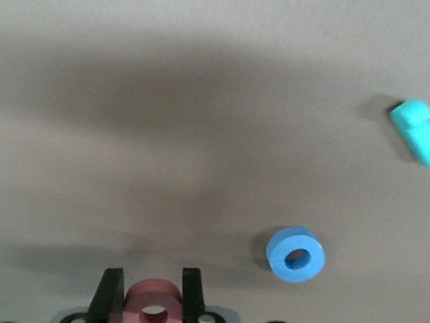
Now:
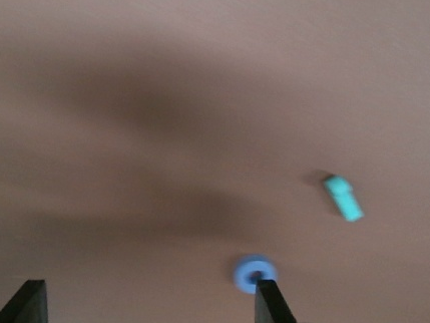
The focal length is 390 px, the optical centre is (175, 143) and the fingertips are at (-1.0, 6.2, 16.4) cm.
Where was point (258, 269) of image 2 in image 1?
[300, 246]
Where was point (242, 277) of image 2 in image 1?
[281, 260]
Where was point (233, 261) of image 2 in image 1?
[264, 238]
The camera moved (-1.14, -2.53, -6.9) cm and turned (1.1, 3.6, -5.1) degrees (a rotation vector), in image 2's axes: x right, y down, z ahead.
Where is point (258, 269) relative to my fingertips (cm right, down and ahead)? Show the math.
Same point in image 1: (300, 246)
Lens distortion: small
With the camera's turn undone = (300, 246) rotated by (-1.1, -3.6, 5.1) degrees = (264, 262)
Parallax in y = 262 - 269 = -7 px, too small to triangulate
Estimated depth ≈ 24.1 cm
Right of the camera = (x - centre x) × depth / focal length = (258 - 175) × 24.1 / 390 = 5.1 cm
Down from the camera = (y - centre y) × depth / focal length = (269 - 143) × 24.1 / 390 = 7.8 cm
From the fingertips = (right, down, depth) - fingertips = (5.1, 7.8, 24.1) - (-1.0, 6.2, 16.4) = (6.1, 1.6, 7.7) cm
If I closed now, would that point be between the fingertips? no
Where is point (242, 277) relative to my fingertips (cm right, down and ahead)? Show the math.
Same point in image 1: (281, 260)
Lens distortion: small
With the camera's turn undone = (281, 260) rotated by (-1.1, -3.6, 5.1) degrees = (245, 274)
Parallax in x = 245 - 242 = 3 px, too small to triangulate
Estimated depth ≈ 24.2 cm
Right of the camera = (x - centre x) × depth / focal length = (242 - 175) × 24.2 / 390 = 4.2 cm
Down from the camera = (y - centre y) × depth / focal length = (277 - 143) × 24.2 / 390 = 8.3 cm
From the fingertips = (right, down, depth) - fingertips = (4.2, 8.3, 24.2) - (-1.0, 6.2, 16.4) = (5.2, 2.1, 7.8) cm
If I closed now, would that point be between the fingertips? no
